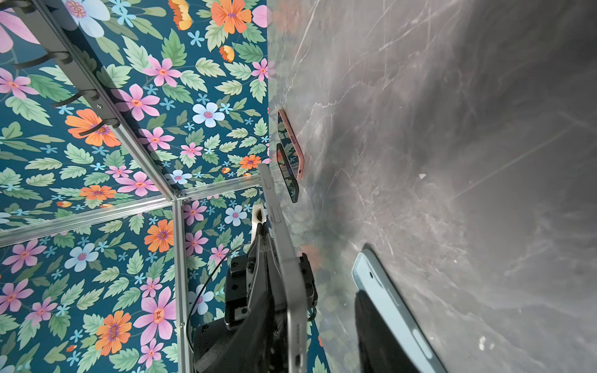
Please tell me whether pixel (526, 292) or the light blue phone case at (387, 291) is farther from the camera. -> The light blue phone case at (387, 291) is deeper.
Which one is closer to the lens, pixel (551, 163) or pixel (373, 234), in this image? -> Pixel (551, 163) is closer to the camera.
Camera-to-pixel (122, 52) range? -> Roughly 0.458 m.
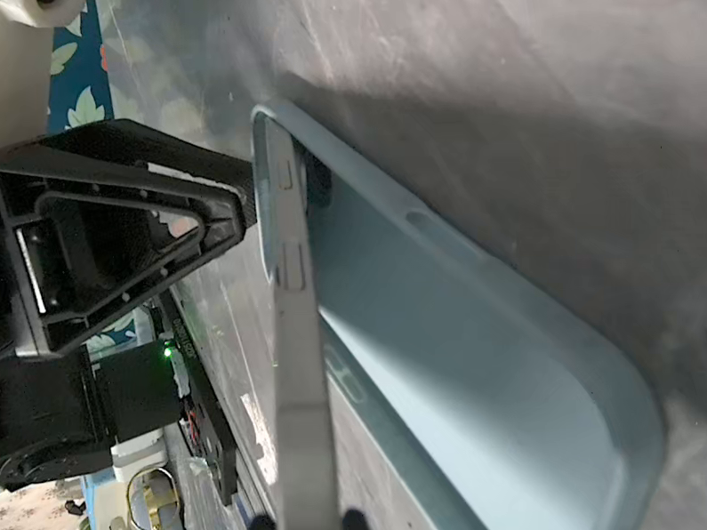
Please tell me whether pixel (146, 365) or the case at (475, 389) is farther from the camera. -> Pixel (146, 365) is deeper.
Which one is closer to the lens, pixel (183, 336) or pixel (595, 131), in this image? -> Pixel (595, 131) is closer to the camera.
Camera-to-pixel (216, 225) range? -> Roughly 0.206 m.
